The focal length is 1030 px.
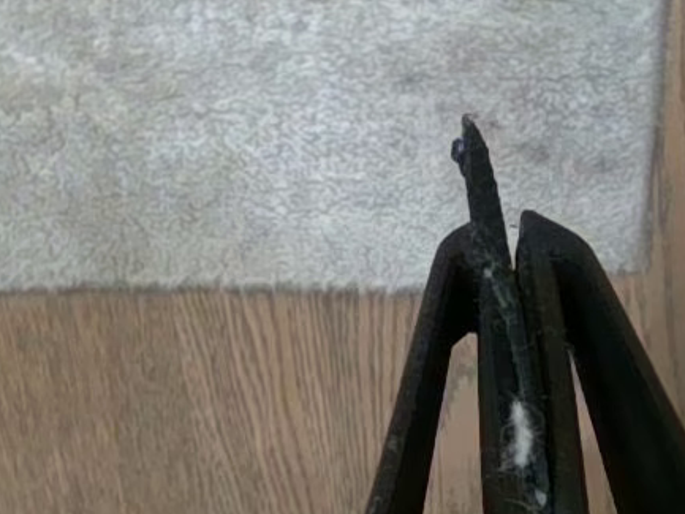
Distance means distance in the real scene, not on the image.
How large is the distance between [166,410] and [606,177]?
0.250 metres

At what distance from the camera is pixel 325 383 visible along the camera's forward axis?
1.707 ft

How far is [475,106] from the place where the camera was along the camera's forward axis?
0.441m

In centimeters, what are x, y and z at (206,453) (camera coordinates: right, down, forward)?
(-6.9, 10.2, 54.1)

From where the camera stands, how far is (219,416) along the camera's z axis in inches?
20.97

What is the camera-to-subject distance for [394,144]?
45.2cm

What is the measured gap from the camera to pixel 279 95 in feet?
1.489

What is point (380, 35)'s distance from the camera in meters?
0.438

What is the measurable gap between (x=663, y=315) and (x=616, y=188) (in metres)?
0.077

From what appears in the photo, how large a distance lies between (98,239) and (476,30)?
19.9cm

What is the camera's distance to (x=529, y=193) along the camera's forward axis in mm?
448

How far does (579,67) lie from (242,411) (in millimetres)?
240

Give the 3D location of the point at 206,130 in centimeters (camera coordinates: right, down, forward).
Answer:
(-5.8, -5.6, 46.5)

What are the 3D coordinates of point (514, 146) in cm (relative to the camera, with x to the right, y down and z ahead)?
(7.6, -4.8, 44.2)

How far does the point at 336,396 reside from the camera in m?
0.522

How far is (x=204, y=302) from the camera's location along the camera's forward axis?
509 mm

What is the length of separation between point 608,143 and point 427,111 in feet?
0.261
